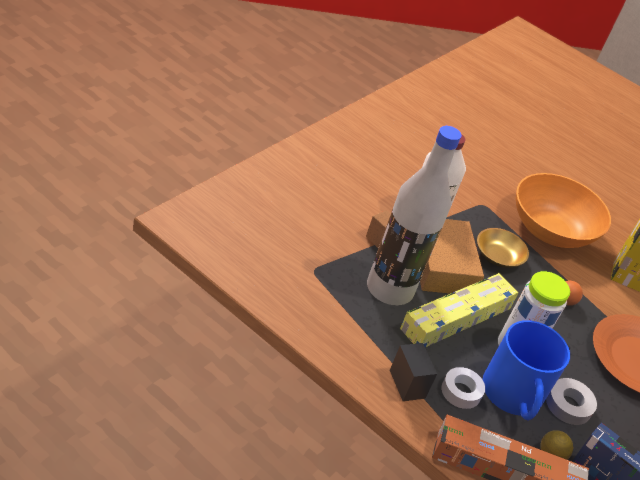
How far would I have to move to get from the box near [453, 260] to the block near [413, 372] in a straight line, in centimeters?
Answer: About 26 centimeters.
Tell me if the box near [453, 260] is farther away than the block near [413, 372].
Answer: Yes.
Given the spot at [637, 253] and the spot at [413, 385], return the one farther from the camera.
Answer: The spot at [637, 253].
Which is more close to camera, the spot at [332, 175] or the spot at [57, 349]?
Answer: The spot at [332, 175].
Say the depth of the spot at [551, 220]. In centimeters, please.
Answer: About 162 centimeters.
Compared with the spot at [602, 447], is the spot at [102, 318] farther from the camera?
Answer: Yes.
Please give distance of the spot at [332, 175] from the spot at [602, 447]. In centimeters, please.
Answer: About 65 centimeters.
